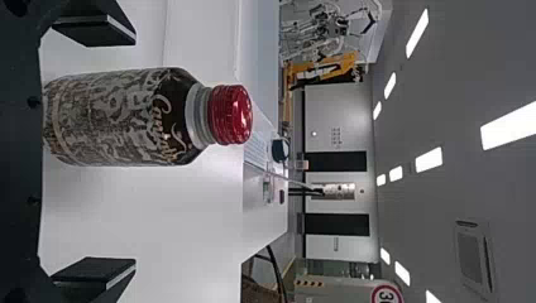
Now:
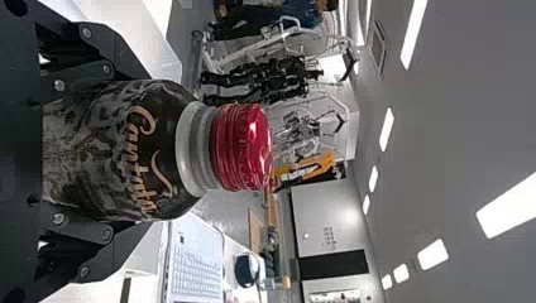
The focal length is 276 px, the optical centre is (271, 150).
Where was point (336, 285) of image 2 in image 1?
[335, 179]
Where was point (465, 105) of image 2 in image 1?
[512, 14]
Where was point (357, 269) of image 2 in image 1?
[356, 167]
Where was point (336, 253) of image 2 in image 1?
[340, 152]
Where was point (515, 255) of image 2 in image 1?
[501, 165]
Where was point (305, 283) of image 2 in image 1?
[308, 174]
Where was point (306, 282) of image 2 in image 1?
[309, 173]
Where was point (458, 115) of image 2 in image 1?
[499, 26]
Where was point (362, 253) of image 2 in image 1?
[363, 154]
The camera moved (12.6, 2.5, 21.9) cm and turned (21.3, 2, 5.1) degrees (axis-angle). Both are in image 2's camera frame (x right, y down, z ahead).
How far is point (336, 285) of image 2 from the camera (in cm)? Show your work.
Same point in image 1: (335, 179)
Lens distortion: small
With the camera's turn undone = (335, 179) rotated by (-21.3, -2, -5.1) degrees = (339, 285)
Parallax in x = 339 - 336 = 3 px, too small to triangulate
Depth by eye: about 741.6 cm
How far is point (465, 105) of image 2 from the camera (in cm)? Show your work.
Same point in image 1: (512, 14)
Lens distortion: small
With the camera's turn undone = (512, 14) rotated by (-21.3, -2, -5.1) degrees = (464, 111)
Parallax in y = 111 - 105 = 6 px, too small to triangulate
Depth by eye: about 295.6 cm
